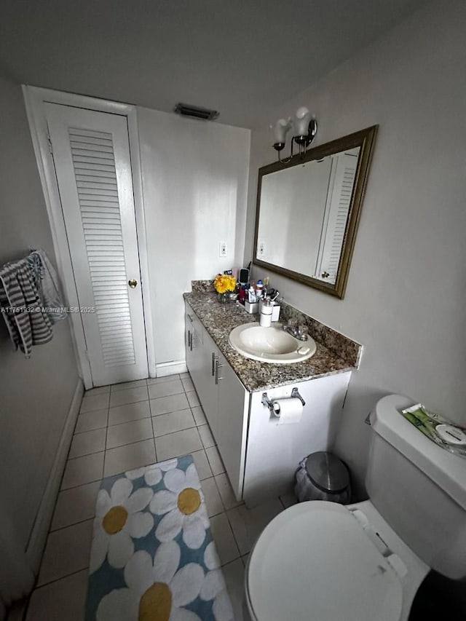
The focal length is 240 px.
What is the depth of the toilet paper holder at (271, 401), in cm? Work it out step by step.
Opposite edges: (262, 401), (302, 396)
True size ≈ 16.7 cm
Size in pixels = √((302 - 262)² + (401 - 396)²) = 40 px
Distance from the camera = focal length · true size / size in pixels = 240 · 16.7 / 40 = 100.2 cm
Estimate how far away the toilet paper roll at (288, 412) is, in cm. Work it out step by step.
Opposite edges: (272, 410), (303, 410)
True size ≈ 12.4 cm
Size in pixels = 303 - 272 = 31 px
Distance from the camera = focal length · true size / size in pixels = 240 · 12.4 / 31 = 96.0 cm
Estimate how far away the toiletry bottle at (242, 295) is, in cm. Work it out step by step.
Opposite edges: (242, 285), (241, 304)
True size ≈ 14.8 cm
Size in pixels = √((242 - 241)² + (304 - 285)²) = 19 px
Distance from the camera = focal length · true size / size in pixels = 240 · 14.8 / 19 = 186.9 cm
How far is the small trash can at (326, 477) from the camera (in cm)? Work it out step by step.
Opposite edges: (294, 479), (351, 479)
True size ≈ 27.2 cm
Size in pixels = 351 - 294 = 57 px
Distance from the camera = focal length · true size / size in pixels = 240 · 27.2 / 57 = 114.5 cm
